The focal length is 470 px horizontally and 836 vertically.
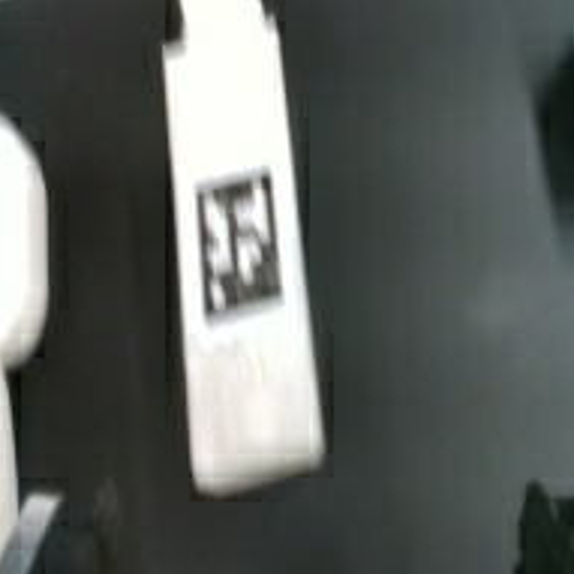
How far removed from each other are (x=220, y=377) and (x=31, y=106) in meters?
0.096

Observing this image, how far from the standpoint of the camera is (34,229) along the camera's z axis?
5.32 inches

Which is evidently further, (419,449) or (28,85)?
(28,85)

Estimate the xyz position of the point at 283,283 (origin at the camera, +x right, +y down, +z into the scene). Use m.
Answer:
(-0.001, 0.000, 0.115)

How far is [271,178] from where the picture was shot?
0.119 m

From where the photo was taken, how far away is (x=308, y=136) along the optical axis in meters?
0.155

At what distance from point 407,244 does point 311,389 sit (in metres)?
0.054

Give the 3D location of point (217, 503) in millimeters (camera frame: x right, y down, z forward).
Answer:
(-20, 35, 138)

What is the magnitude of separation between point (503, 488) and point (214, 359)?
86 mm

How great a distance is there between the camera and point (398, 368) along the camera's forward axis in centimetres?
14.3

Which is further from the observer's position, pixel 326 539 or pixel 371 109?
pixel 371 109

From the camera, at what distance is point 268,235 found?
11.7cm

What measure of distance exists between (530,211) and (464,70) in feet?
0.110

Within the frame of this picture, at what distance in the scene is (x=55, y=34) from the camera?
0.162 m

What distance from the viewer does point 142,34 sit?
0.162m

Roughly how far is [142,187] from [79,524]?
89 millimetres

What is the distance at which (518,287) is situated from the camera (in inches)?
5.75

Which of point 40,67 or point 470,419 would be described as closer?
point 470,419

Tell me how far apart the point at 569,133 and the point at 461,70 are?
0.118 ft

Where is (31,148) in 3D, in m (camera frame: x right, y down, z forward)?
(-0.084, -0.025, 0.156)

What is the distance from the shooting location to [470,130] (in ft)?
0.506
